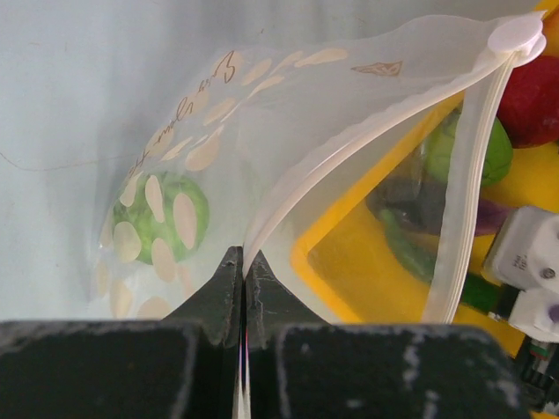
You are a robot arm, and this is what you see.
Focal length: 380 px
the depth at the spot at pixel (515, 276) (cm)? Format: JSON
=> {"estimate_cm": 19.0}
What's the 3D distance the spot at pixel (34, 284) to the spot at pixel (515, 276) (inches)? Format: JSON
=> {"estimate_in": 13.7}
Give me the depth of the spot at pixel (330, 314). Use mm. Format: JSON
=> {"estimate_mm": 317}
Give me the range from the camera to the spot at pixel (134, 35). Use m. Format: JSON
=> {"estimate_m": 0.335}
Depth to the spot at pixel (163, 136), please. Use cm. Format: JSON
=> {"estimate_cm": 32.6}
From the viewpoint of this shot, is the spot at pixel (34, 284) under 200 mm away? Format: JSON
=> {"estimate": false}
